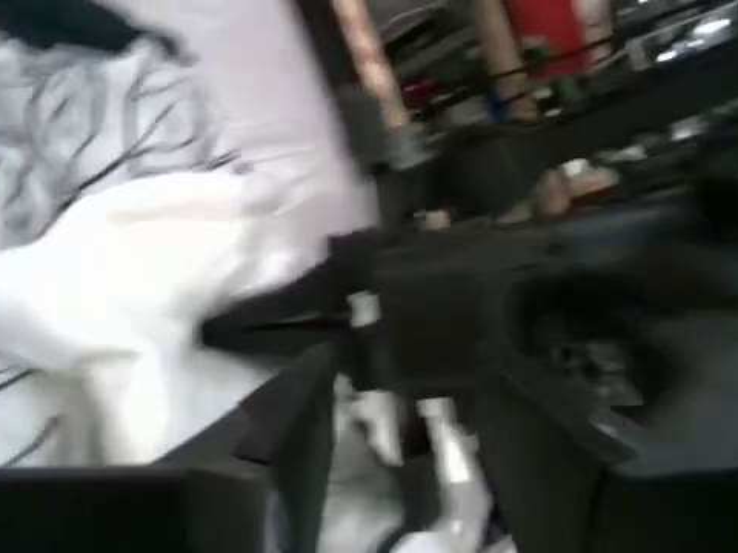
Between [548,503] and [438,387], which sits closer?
[548,503]

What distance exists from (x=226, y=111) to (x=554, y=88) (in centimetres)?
175.5

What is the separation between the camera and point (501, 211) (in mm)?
476

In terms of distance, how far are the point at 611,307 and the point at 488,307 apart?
41 millimetres

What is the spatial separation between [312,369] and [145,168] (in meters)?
0.261

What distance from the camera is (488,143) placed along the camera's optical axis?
1.516 feet

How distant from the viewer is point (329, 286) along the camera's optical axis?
211mm

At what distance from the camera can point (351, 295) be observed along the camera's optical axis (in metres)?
0.209

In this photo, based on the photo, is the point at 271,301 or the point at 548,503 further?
the point at 271,301

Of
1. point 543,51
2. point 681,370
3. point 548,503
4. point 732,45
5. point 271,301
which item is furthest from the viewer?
point 543,51

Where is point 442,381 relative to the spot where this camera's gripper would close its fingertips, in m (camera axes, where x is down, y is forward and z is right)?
(0.018, 0.069, 0.019)

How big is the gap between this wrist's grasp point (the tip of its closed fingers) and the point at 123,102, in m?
0.282

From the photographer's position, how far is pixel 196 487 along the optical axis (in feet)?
0.122

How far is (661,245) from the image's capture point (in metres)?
0.187

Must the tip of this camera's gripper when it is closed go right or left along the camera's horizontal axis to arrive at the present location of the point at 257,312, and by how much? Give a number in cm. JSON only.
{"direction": "left", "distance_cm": 5.8}

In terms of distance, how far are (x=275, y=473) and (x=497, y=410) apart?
4.6cm

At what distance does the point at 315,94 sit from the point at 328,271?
348 millimetres

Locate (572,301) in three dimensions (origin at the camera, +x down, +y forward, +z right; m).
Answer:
(0.009, 0.180, 0.073)

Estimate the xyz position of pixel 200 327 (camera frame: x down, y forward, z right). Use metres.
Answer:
(0.025, 0.235, -0.080)

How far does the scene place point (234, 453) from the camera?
60mm

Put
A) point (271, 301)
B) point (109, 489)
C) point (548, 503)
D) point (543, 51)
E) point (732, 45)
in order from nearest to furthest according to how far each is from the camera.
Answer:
point (109, 489)
point (548, 503)
point (271, 301)
point (732, 45)
point (543, 51)

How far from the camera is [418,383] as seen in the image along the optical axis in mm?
179

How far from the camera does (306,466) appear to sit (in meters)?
0.075

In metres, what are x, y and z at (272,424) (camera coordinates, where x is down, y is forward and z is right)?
(0.020, 0.068, -0.013)

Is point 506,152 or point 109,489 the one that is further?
point 506,152

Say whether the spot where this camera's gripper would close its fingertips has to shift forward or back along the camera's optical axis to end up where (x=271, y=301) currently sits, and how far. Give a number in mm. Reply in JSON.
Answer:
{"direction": "forward", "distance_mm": 111}

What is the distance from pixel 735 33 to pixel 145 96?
1.377ft
